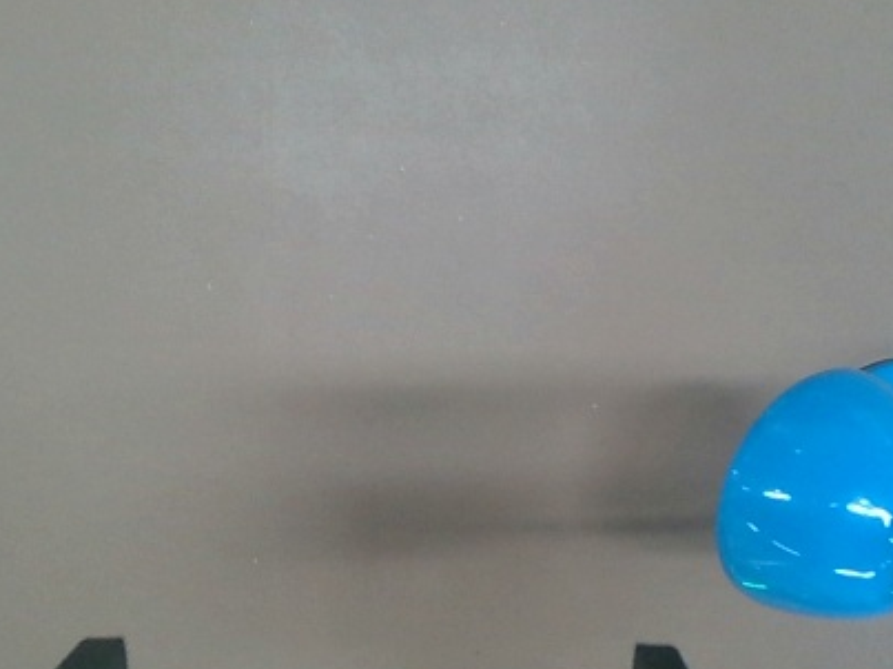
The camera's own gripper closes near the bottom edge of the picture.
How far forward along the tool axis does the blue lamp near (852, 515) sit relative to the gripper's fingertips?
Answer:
17.6 cm
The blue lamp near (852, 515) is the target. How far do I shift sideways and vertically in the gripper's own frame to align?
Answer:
Right: 17.5 cm, down: 2.7 cm
